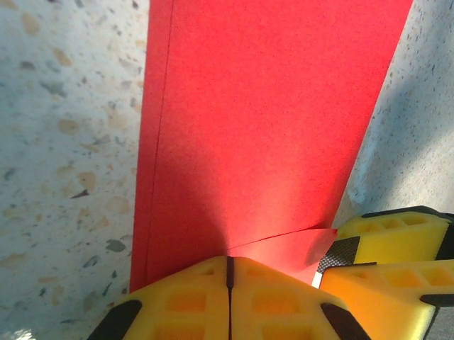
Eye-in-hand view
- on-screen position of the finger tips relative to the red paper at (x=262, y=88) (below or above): Below.
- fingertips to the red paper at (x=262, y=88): 0.060 m.
